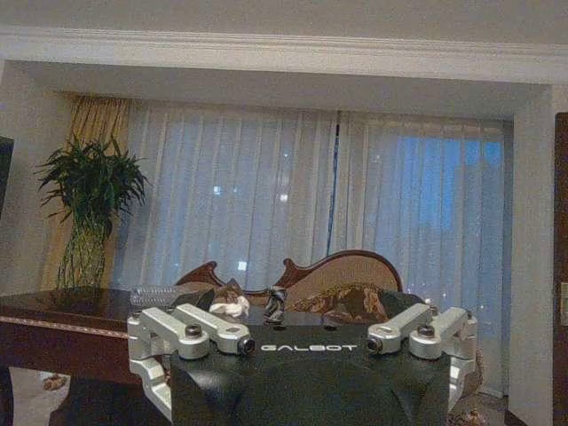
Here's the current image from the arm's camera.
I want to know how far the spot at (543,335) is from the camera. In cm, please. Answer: approximately 210.4 cm
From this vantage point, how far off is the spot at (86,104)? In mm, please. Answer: approximately 3422 mm
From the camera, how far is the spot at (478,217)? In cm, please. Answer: approximately 306.1 cm
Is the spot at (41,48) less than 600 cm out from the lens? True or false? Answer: true
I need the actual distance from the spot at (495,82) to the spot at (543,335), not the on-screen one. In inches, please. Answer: approximately 64.1 in
